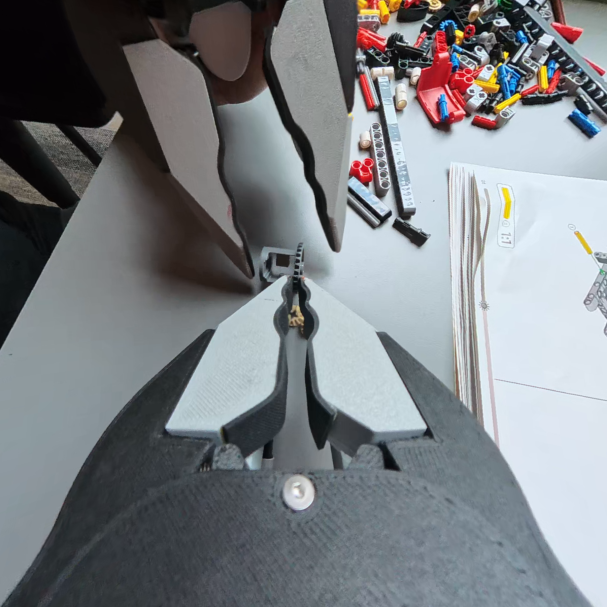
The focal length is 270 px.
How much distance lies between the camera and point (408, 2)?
22.3cm

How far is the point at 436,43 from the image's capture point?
221mm

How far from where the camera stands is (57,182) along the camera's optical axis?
0.375 m

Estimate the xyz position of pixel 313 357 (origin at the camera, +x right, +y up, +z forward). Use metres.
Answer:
(0.003, -0.017, 0.086)

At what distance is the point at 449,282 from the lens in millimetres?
171

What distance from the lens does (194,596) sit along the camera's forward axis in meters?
0.038

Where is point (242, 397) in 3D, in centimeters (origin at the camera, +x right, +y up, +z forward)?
(-1.6, -2.5, 7.1)

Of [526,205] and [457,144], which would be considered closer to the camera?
[526,205]

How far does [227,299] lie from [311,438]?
0.301ft

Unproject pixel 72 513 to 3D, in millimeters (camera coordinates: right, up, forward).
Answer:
(-43, -39, 48)

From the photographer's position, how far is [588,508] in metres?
0.130

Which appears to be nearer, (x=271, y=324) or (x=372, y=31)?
(x=271, y=324)

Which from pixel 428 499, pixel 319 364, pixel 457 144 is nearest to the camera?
pixel 428 499

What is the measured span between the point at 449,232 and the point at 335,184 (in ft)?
0.314

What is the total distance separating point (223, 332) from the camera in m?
0.094

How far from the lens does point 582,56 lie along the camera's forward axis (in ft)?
0.749

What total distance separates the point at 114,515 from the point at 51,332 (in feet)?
0.512

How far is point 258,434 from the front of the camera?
2.72 inches

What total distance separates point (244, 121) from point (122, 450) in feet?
0.726

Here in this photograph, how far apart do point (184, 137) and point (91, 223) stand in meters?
0.113

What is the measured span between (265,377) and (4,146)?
1.449ft

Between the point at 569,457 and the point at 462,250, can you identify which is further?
the point at 462,250

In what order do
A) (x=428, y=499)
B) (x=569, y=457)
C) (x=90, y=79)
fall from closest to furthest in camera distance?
(x=428, y=499), (x=569, y=457), (x=90, y=79)
